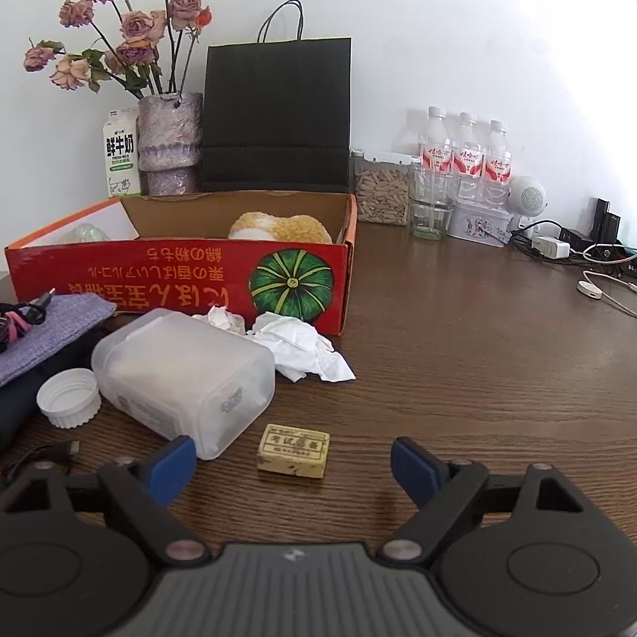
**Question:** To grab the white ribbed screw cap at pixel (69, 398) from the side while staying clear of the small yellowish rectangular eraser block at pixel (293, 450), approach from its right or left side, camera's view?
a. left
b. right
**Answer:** a.

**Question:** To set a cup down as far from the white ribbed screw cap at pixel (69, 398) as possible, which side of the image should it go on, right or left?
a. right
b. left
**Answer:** a.

